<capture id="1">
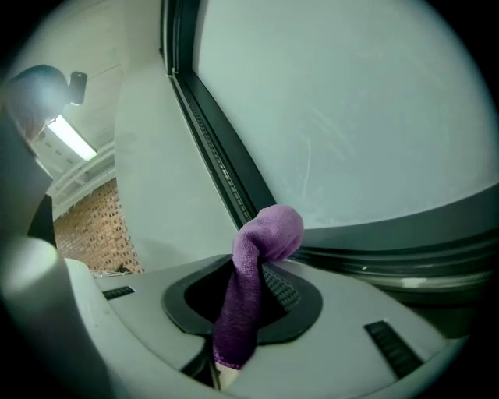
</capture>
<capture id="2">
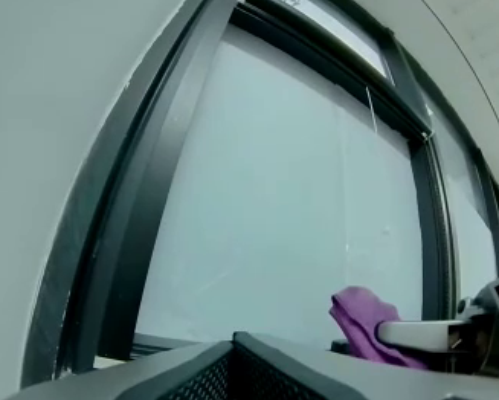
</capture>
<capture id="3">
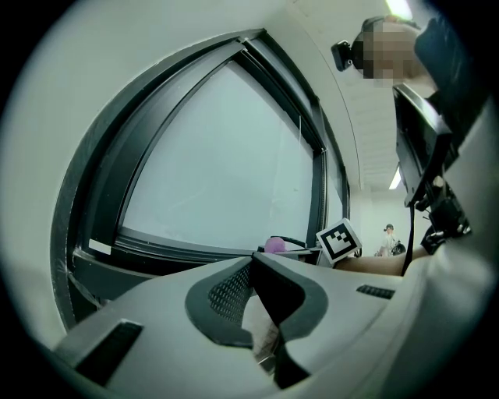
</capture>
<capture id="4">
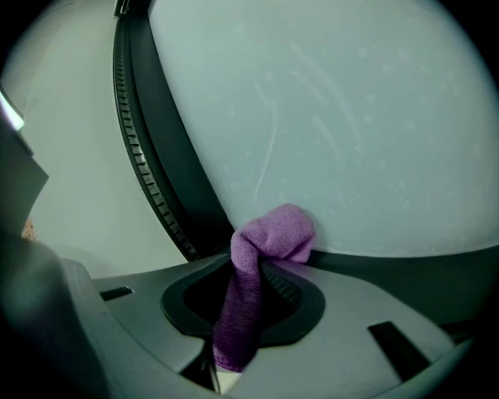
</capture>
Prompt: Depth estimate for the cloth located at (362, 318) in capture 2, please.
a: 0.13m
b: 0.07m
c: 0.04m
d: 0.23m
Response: d

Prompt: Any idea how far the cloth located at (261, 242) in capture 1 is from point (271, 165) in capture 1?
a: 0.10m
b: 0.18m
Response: b

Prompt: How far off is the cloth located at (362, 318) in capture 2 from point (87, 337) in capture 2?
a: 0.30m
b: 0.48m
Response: a

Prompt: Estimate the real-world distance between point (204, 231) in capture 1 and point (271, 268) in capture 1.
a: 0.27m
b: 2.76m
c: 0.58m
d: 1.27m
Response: a

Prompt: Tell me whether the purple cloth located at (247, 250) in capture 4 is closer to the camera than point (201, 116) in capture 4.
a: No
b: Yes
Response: b

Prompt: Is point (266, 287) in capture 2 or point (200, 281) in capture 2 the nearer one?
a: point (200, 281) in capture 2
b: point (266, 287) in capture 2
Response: a

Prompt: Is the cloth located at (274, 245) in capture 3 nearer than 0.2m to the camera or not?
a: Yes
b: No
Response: b

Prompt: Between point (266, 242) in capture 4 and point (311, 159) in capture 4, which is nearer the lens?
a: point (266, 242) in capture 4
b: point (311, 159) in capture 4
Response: b

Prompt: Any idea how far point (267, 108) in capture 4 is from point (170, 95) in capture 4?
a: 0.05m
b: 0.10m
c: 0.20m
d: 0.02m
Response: c

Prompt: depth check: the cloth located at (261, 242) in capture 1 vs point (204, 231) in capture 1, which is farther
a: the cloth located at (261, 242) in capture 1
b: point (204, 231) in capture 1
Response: b

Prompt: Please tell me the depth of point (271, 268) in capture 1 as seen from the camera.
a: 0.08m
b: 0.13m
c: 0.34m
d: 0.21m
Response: a

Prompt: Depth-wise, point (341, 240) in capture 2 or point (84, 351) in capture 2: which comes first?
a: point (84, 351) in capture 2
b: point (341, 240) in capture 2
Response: a

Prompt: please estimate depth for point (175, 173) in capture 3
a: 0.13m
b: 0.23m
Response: b

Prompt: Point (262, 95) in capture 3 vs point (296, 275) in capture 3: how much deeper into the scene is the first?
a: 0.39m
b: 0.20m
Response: a

